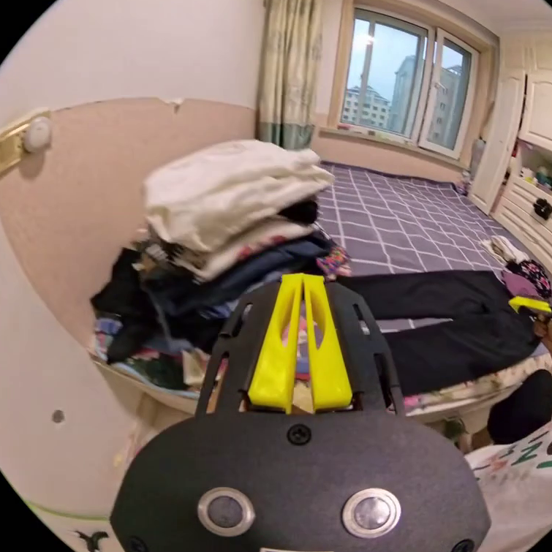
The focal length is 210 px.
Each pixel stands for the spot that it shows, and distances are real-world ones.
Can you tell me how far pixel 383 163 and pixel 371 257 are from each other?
196.4cm

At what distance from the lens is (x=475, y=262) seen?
0.91 meters

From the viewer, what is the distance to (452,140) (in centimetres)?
179.3

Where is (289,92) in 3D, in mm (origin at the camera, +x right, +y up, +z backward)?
(74, 1958, -1684)

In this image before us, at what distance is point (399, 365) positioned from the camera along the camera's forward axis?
19.33 inches

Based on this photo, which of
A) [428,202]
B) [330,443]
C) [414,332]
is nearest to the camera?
[330,443]

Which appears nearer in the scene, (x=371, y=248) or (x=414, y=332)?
(x=414, y=332)

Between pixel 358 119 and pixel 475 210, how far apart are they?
186.8 cm

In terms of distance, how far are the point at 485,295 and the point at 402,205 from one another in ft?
3.50

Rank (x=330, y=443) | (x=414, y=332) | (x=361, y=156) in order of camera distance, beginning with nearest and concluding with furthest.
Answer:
(x=330, y=443), (x=414, y=332), (x=361, y=156)

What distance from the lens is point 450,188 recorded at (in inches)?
80.17

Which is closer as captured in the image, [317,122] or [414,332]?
[414,332]

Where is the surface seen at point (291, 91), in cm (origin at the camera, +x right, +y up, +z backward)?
(9.7, 197.1, -168.2)

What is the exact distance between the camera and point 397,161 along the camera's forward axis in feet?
6.70

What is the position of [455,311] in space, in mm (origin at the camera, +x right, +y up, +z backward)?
(728, -146, -631)

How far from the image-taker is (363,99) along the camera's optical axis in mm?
1855

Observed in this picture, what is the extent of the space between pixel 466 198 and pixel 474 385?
2787mm

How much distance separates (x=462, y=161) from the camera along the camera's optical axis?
6.036 feet

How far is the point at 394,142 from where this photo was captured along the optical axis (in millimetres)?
1925

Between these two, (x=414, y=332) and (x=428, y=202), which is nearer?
(x=414, y=332)

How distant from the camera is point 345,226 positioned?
1127 millimetres

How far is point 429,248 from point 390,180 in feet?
4.99

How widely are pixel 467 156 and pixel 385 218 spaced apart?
2.28 meters
